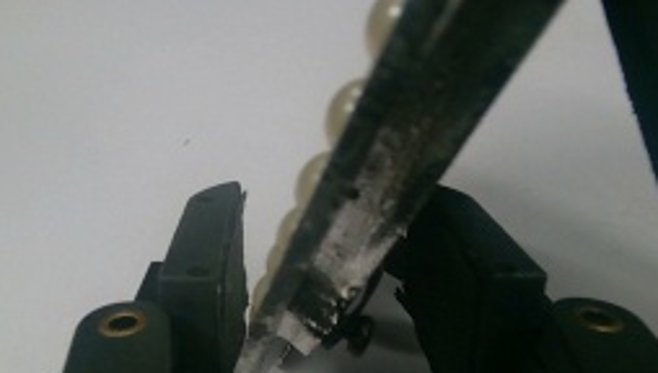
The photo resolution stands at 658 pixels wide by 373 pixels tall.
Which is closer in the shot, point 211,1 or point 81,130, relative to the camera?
point 81,130

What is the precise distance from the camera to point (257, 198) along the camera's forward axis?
19.7cm

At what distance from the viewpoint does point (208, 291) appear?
7.1 cm

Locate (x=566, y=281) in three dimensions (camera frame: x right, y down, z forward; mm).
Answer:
(66, 26, 163)

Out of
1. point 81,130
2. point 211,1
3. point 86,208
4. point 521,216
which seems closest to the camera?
point 521,216

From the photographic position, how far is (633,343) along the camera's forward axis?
6.6cm

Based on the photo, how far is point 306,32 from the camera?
26.7 cm

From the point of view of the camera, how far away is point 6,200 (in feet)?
0.690

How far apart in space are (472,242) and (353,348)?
0.083 metres

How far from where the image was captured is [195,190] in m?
0.203

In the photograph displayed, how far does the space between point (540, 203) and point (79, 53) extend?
230 millimetres

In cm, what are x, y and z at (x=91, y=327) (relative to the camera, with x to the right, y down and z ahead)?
(-2.8, 1.7, 6.5)

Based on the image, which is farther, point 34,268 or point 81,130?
point 81,130

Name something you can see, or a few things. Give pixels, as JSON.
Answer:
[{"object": "mirror", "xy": [405, 128]}]

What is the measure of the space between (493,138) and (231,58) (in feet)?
0.407

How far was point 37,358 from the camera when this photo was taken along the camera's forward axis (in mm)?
161

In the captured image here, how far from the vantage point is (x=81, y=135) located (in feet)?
0.766

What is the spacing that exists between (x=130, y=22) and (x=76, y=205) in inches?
5.30
